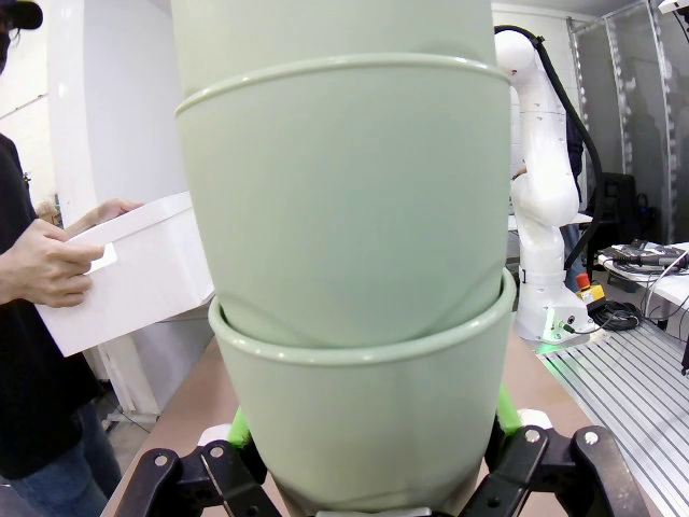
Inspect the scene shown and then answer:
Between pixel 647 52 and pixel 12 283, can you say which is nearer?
pixel 12 283

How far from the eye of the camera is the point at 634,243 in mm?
1107

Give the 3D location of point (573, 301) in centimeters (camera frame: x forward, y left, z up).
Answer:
(86.4, -56.6, -8.9)

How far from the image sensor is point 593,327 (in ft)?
2.822

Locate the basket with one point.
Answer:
(130, 281)

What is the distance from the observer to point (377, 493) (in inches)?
3.39

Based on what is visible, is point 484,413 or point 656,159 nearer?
point 484,413

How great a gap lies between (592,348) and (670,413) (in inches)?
11.87

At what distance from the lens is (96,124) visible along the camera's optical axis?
1.670 meters

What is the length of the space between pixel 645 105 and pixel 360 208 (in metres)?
3.887

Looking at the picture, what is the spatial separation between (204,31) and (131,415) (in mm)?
2430

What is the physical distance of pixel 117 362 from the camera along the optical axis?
5.954 feet

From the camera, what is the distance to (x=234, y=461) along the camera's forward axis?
92 mm

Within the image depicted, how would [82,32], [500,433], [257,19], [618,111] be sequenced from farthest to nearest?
1. [618,111]
2. [82,32]
3. [500,433]
4. [257,19]

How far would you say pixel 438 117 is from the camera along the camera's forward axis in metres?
0.062

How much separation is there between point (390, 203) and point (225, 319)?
4.7 cm

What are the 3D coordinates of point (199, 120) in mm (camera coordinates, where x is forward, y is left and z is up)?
(66, 27, 27)

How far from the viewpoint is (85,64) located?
1513mm
